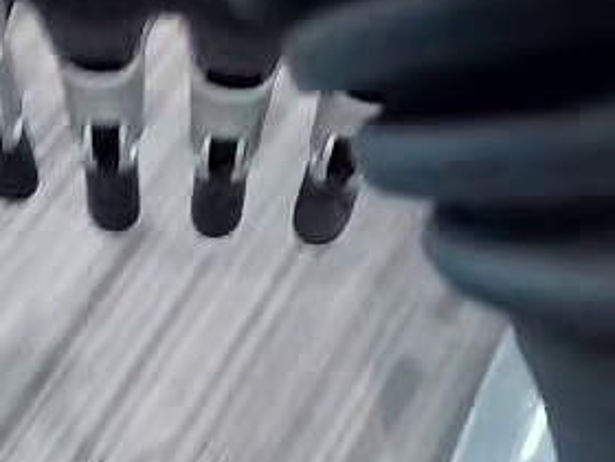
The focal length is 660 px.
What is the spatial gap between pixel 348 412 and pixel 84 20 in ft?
1.693

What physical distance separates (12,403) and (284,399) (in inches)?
9.60

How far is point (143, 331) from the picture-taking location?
0.599m

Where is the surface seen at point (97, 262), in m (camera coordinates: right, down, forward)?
(-0.199, 0.030, 0.619)

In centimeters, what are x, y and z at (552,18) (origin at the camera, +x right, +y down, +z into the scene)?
(3.2, -2.7, 9.8)

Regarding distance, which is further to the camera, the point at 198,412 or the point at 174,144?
the point at 174,144

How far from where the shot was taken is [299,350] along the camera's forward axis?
624mm

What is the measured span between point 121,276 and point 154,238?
0.165 feet

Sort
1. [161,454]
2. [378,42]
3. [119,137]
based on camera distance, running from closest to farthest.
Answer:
1. [378,42]
2. [119,137]
3. [161,454]

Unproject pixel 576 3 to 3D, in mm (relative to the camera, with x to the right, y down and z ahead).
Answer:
(34, -28, 96)

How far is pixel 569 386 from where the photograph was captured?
0.125 metres

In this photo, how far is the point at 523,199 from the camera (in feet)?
0.362

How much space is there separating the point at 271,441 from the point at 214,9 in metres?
0.493

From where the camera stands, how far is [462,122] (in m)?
0.112

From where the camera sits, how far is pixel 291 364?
2.021 ft

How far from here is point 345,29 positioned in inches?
4.36

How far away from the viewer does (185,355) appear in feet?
1.956

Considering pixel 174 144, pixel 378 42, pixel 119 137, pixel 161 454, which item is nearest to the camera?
pixel 378 42

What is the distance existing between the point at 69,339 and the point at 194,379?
12.0 centimetres

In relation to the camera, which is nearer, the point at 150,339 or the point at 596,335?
the point at 596,335

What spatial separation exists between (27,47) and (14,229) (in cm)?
20.3

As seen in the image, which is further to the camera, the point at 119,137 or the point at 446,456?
the point at 446,456

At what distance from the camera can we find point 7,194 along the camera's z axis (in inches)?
7.68
